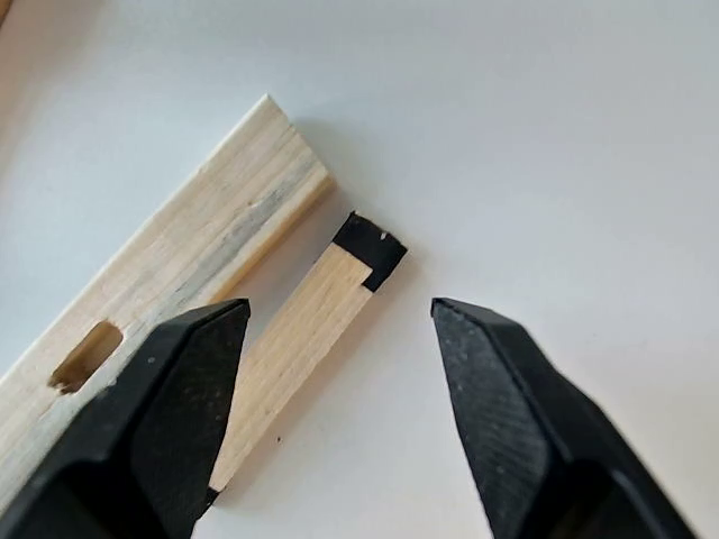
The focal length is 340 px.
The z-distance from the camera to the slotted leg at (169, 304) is 123 millimetres.
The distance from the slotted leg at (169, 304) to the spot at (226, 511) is 88 millimetres.
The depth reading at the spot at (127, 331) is 123 millimetres.
